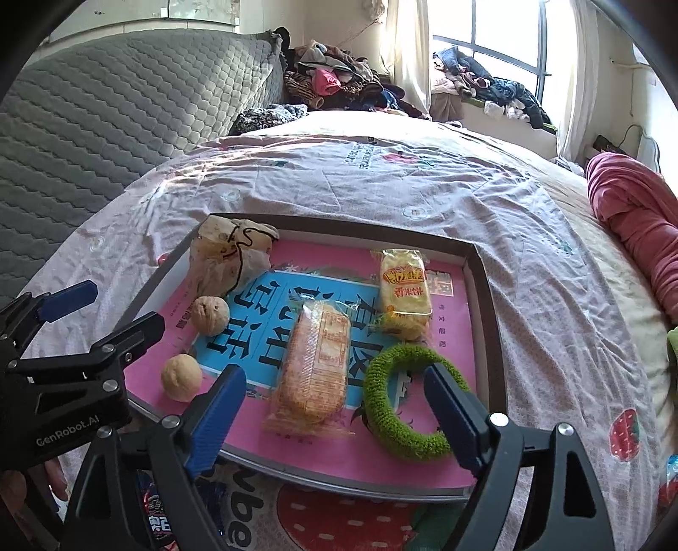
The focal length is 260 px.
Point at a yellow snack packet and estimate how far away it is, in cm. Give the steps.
Location: (403, 289)
Opposite edges: (380, 294), (429, 295)
Apparent size = sqrt((429 - 380)**2 + (295 - 294)**2) = 49 px
Physical size ~ 3.9 cm
Distance from the camera = focal length * physical size / apparent size = 260 * 3.9 / 49 = 20.7 cm
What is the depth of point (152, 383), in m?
0.165
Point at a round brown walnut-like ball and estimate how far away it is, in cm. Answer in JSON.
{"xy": [210, 314], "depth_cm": 18.6}
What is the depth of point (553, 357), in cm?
16.7
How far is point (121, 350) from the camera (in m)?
0.094
